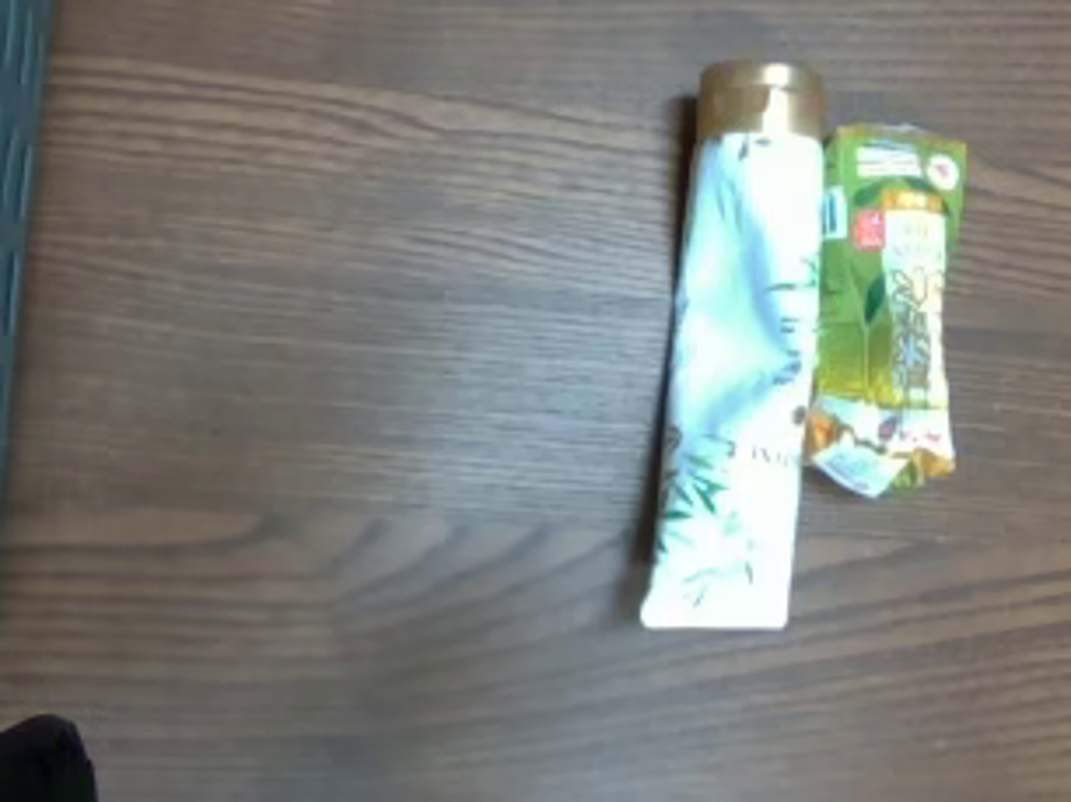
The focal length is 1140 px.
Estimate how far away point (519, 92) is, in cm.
44.6
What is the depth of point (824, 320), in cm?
42.4
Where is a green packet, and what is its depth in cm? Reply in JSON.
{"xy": [883, 446], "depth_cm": 41.9}
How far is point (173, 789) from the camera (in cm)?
40.3
